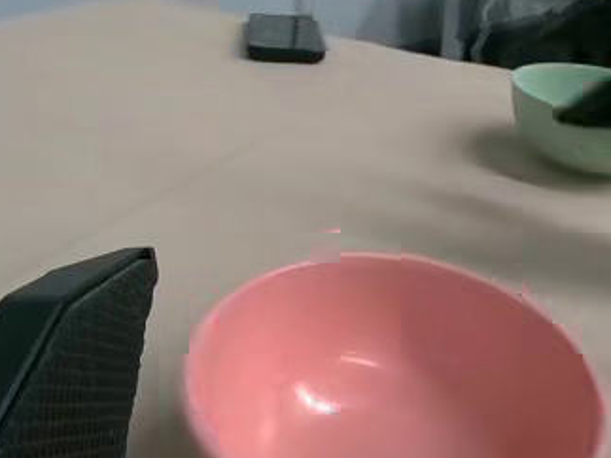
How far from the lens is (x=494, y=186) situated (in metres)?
0.491

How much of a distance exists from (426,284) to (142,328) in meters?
0.209

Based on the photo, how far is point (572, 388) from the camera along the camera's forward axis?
0.820 ft

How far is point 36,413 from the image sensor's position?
6.8 centimetres

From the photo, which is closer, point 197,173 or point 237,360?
point 237,360

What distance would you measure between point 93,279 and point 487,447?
21.3cm

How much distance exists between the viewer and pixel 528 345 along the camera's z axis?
0.273m

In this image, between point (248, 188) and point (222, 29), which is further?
point (222, 29)

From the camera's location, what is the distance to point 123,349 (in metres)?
0.092

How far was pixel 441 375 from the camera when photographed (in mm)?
291

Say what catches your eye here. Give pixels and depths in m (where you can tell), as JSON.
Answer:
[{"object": "pink bowl", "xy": [392, 415], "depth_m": 0.285}, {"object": "green bowl", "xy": [594, 135]}]

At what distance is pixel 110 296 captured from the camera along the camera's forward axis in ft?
0.288

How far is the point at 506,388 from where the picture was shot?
274 millimetres

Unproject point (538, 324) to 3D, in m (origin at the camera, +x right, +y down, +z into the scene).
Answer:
(0.085, 0.035, 0.271)

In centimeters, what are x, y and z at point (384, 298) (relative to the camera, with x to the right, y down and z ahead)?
(3.2, 2.8, 30.3)

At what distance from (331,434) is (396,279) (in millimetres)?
66

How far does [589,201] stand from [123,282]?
43.8cm
